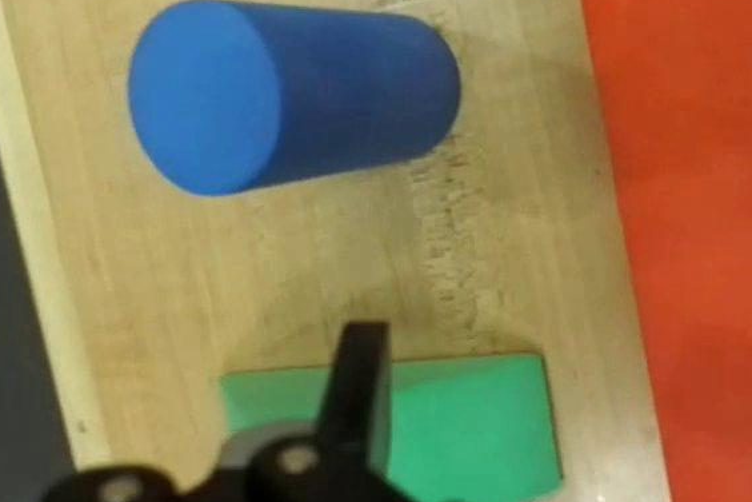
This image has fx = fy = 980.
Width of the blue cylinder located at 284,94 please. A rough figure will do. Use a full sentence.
A gripper closing on the blue cylinder located at 284,94 needs an opening of about 3 centimetres.
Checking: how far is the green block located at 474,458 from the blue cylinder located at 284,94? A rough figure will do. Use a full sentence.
The straight-line distance between the green block located at 474,458 and the blue cylinder located at 284,94 is 11 centimetres.
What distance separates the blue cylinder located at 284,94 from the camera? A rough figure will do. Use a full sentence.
The camera's distance to the blue cylinder located at 284,94 comes out to 18 centimetres.
